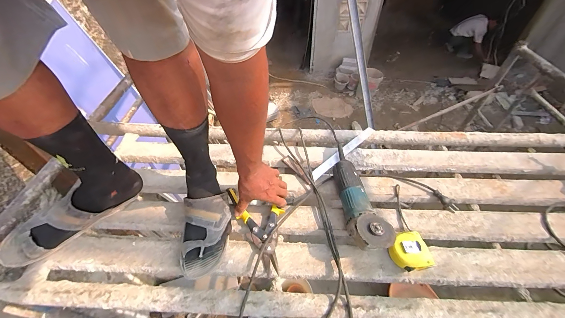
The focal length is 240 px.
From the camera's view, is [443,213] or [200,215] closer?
[200,215]

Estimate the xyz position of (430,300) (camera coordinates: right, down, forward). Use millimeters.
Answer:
(283, 270, 468)

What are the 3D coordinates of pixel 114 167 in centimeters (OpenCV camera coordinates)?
(-38.5, 1.9, 56.0)

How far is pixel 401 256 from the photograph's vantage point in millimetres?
504

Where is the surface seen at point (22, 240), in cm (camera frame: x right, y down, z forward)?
(-51.9, 16.3, 48.7)

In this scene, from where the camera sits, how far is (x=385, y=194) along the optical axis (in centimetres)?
64.2

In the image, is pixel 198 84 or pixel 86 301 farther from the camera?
pixel 86 301

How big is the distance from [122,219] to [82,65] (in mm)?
1177

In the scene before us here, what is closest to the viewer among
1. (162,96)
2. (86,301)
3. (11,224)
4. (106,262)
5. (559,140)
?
(162,96)

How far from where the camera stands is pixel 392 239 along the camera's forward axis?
473mm

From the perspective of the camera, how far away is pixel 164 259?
52.8cm

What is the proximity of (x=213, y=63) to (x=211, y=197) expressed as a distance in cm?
33.0

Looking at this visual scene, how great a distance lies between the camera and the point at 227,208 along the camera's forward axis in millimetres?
571

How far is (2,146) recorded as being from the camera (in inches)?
37.91

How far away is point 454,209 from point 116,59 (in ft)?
7.034

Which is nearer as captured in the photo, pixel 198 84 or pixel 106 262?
pixel 198 84

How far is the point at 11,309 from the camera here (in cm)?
97.7

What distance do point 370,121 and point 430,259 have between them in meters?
2.052

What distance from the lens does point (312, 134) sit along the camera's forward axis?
0.782 metres

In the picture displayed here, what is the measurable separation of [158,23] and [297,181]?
0.472m

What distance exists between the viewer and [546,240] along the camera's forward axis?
21.53 inches

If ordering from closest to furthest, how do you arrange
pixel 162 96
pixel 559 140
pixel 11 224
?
1. pixel 162 96
2. pixel 11 224
3. pixel 559 140

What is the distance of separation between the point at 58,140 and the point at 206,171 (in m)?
0.275
